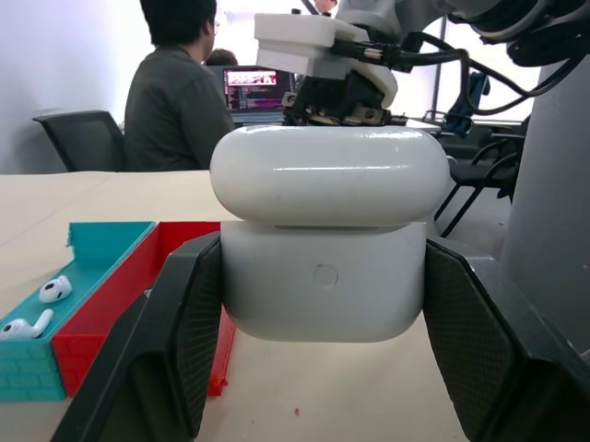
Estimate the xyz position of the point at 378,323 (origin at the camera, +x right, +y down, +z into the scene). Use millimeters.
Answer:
(20, 24, 85)

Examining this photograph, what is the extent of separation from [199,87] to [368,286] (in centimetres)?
93.2

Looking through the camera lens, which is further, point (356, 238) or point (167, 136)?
point (167, 136)

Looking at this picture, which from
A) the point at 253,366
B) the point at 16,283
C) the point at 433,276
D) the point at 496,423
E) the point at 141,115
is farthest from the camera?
the point at 141,115

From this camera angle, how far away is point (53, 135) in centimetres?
96.5

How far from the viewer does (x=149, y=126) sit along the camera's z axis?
36.00 inches

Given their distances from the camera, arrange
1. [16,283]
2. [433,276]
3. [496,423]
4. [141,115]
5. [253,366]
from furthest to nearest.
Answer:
1. [141,115]
2. [16,283]
3. [253,366]
4. [433,276]
5. [496,423]

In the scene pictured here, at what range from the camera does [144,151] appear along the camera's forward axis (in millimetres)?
931

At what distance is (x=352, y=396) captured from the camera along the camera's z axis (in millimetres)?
224

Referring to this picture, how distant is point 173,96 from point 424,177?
3.068ft

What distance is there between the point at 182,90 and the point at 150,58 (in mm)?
145

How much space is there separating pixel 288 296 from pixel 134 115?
972 mm

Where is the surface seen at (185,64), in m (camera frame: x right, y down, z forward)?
(-0.268, -0.403, 0.915)

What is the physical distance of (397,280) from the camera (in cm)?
8.4

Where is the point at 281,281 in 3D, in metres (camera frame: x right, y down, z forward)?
(-0.002, 0.014, 0.085)

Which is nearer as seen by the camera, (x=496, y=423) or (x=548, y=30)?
(x=496, y=423)

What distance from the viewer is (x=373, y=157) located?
76 mm

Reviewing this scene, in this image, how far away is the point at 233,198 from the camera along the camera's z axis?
0.079 metres

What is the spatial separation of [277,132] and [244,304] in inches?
1.65

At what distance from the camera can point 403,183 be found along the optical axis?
0.075 meters

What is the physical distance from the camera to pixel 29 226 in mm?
484

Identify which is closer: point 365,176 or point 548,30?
point 365,176

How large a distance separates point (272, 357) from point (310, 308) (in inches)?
7.32
